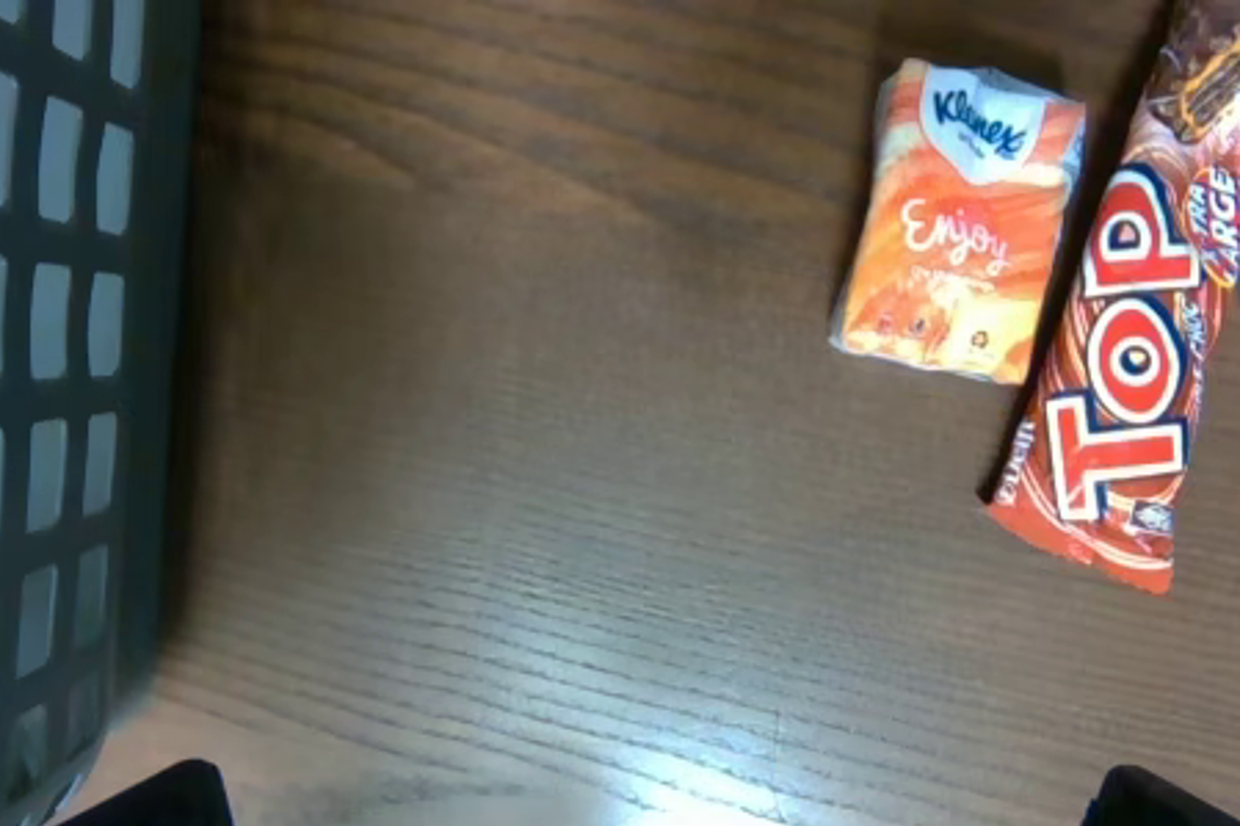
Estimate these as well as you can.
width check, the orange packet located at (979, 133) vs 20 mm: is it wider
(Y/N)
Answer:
Y
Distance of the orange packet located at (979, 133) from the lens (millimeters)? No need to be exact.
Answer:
Maybe 224 mm.
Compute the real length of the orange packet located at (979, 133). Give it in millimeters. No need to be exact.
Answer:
It's 76 mm long.
